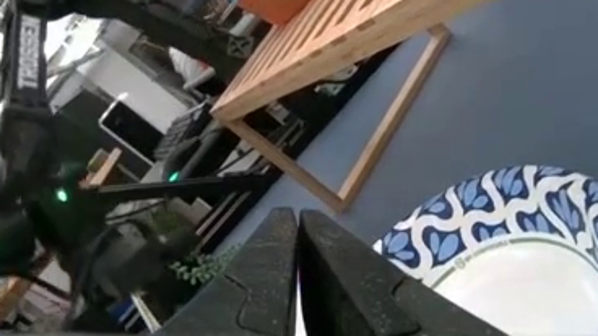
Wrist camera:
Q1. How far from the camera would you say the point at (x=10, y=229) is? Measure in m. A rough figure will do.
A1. 0.43 metres

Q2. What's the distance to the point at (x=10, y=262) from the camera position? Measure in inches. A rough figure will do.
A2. 17 inches

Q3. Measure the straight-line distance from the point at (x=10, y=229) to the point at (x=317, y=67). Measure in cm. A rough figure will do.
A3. 30 centimetres

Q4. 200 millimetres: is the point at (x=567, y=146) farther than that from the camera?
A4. yes

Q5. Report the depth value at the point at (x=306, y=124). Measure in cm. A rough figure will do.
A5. 79 centimetres

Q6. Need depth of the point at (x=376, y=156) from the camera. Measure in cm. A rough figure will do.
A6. 57 centimetres

